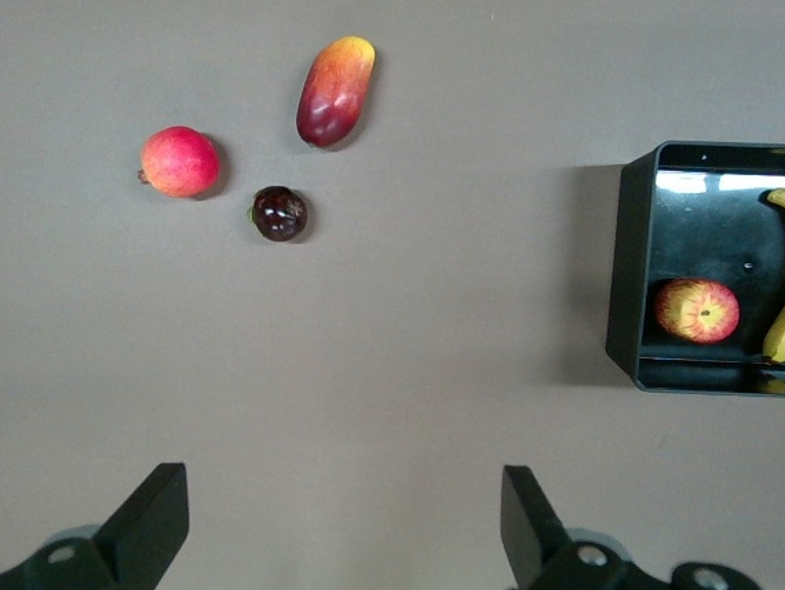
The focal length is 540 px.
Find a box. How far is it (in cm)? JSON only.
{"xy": [696, 215], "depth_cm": 59.4}
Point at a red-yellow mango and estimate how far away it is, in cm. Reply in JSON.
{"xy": [335, 91], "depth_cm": 54.4}
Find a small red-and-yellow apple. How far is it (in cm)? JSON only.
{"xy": [696, 309], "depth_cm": 54.2}
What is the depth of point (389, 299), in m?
0.624
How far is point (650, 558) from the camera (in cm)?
64.5
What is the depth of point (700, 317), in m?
0.543
